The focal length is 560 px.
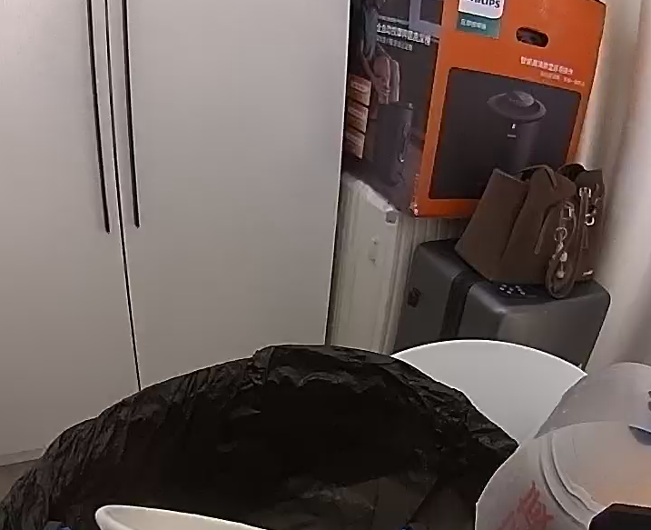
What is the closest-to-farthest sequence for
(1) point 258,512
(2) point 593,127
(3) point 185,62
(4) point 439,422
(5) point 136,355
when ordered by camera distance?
1. (4) point 439,422
2. (1) point 258,512
3. (3) point 185,62
4. (2) point 593,127
5. (5) point 136,355

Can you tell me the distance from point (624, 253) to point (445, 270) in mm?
424

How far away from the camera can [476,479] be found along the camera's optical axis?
0.257 m

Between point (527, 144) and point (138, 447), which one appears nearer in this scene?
point (138, 447)

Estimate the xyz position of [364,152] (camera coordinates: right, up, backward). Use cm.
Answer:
(9.2, 25.5, -124.9)

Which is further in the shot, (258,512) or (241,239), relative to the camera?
(241,239)

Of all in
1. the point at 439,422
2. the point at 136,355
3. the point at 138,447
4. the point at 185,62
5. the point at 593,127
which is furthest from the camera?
the point at 136,355

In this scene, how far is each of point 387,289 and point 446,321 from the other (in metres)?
0.186

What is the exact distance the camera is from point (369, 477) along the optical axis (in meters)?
0.306

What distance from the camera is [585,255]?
1055 mm

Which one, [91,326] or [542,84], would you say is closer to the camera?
[542,84]

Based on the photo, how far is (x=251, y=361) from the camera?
271 mm

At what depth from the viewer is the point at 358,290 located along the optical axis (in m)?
1.344

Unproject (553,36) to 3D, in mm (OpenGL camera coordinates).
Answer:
(470, 479, -1010)

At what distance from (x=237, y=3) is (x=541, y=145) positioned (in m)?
0.682

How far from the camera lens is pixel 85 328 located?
1190mm

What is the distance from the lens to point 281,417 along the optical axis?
0.285m

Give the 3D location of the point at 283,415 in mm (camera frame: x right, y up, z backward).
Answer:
(-21, -79, -286)

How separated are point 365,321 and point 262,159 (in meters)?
0.453

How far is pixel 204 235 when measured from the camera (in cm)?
122.4

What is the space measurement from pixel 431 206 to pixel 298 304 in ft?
1.510

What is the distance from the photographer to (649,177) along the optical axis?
102.6cm

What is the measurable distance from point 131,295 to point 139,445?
1.027 metres
